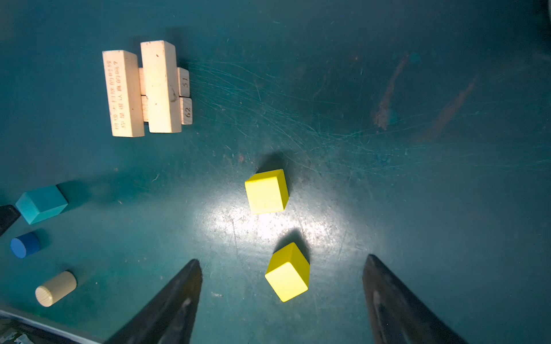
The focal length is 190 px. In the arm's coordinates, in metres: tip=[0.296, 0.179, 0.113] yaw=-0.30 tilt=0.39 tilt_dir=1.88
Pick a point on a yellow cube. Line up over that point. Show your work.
Yellow cube: at (287, 274)
Where the gripper would land: (298, 196)
Error right in the picture ~ -0.005 m
Error up in the picture ~ -0.059 m
Picture right, in the arm's axes = (cos(yaw), sin(yaw)) = (cos(-0.30), sin(-0.30)) = (0.955, -0.296)
Picture up, in the arm's axes = (-sin(yaw), cos(yaw)) = (0.296, 0.955)
Move = error right * picture right + error up * picture up = -0.005 * (0.955, -0.296) + (-0.059) * (0.296, 0.955) = (-0.022, -0.055) m
New position = tip + move = (0.296, 0.179) + (-0.022, -0.055) = (0.274, 0.124) m
Length of the move = sqrt((-0.022)**2 + (-0.055)**2) = 0.059 m
Lined up before the move (within 0.02 m)? 0.059 >= 0.02, so no
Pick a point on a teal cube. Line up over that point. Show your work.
Teal cube: at (46, 203)
Where the gripper would land: (298, 196)
Error right in the picture ~ -0.319 m
Error up in the picture ~ -0.027 m
Picture right, in the arm's axes = (cos(yaw), sin(yaw)) = (cos(-0.30), sin(-0.30)) = (0.955, -0.296)
Picture up, in the arm's axes = (-sin(yaw), cos(yaw)) = (0.296, 0.955)
Move = error right * picture right + error up * picture up = -0.319 * (0.955, -0.296) + (-0.027) * (0.296, 0.955) = (-0.313, 0.069) m
New position = tip + move = (0.296, 0.179) + (-0.313, 0.069) = (-0.017, 0.248) m
Length of the move = sqrt((-0.313)**2 + 0.069**2) = 0.321 m
Lined up before the move (within 0.02 m)? 0.321 >= 0.02, so no
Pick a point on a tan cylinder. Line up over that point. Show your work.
Tan cylinder: at (60, 285)
Where the gripper would land: (298, 196)
Error right in the picture ~ -0.331 m
Error up in the picture ~ -0.142 m
Picture right, in the arm's axes = (cos(yaw), sin(yaw)) = (cos(-0.30), sin(-0.30)) = (0.955, -0.296)
Picture up, in the arm's axes = (-sin(yaw), cos(yaw)) = (0.296, 0.955)
Move = error right * picture right + error up * picture up = -0.331 * (0.955, -0.296) + (-0.142) * (0.296, 0.955) = (-0.358, -0.038) m
New position = tip + move = (0.296, 0.179) + (-0.358, -0.038) = (-0.062, 0.141) m
Length of the move = sqrt((-0.358)**2 + (-0.038)**2) = 0.360 m
Lined up before the move (within 0.02 m)? 0.360 >= 0.02, so no
